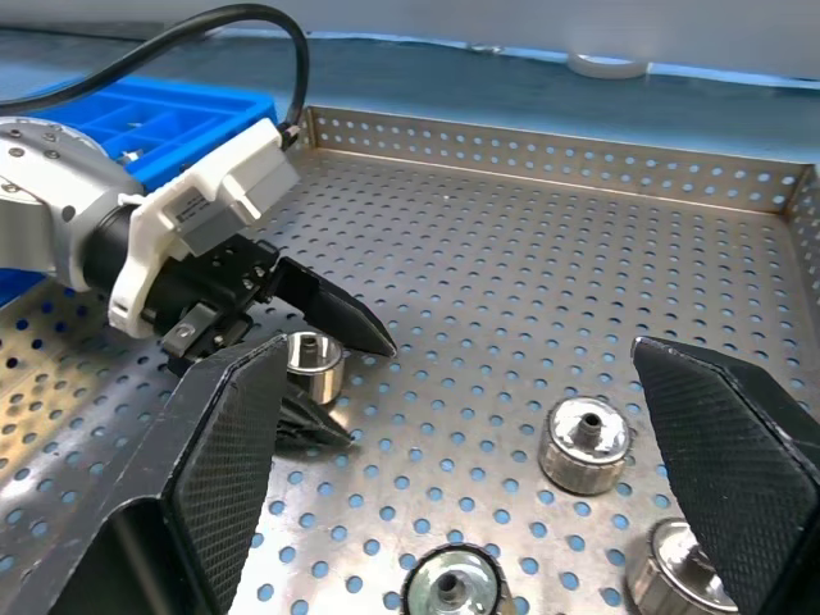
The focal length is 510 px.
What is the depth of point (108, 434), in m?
0.239
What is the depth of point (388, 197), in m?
0.397
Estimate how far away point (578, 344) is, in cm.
27.2
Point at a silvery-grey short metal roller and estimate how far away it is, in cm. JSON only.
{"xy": [584, 438], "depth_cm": 20.3}
